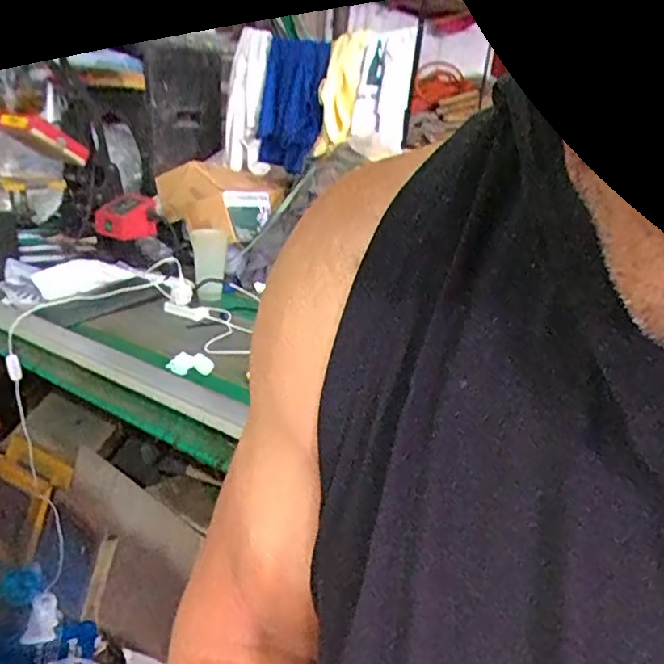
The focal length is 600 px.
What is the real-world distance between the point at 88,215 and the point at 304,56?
0.753 metres

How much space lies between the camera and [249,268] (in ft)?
5.494

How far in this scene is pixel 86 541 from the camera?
5.409ft

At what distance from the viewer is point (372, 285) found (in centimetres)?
22.1

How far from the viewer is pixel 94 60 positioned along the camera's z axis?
1934mm

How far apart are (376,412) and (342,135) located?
62.78 inches

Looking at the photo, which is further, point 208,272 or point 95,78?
point 95,78

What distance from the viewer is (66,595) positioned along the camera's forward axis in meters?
1.596

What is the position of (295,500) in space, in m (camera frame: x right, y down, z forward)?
(-0.016, 0.074, 0.265)

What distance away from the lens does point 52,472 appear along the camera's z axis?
6.148 feet

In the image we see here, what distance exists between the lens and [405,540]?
19.7 centimetres

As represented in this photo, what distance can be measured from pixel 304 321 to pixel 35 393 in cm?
224.9

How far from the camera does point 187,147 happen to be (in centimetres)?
206.4

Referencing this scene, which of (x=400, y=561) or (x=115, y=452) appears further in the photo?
(x=115, y=452)

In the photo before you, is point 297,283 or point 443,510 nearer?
point 443,510

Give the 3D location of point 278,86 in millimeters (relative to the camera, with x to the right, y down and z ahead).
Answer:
(-162, -738, 1805)

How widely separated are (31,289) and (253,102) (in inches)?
35.72

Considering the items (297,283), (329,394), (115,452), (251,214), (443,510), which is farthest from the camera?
(115,452)

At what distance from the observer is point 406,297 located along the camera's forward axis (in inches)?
8.34

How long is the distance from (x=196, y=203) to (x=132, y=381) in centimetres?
83.6

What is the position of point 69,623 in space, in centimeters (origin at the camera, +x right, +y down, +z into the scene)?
(-68.6, 76.2, 156.8)

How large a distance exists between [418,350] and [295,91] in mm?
1686

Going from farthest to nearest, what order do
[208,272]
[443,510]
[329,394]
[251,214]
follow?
[251,214] > [208,272] > [329,394] > [443,510]
